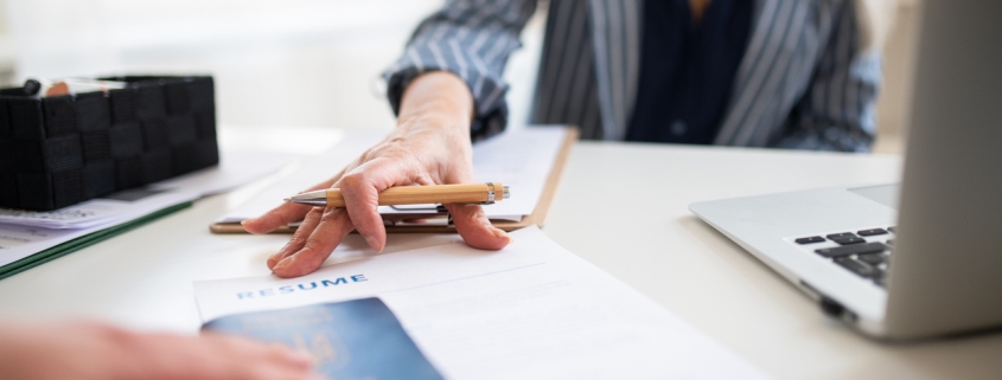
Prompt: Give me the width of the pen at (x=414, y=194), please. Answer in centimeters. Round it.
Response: 1cm

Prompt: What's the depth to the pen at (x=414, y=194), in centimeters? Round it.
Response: 56cm

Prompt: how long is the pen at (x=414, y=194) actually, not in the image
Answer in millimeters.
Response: 130mm

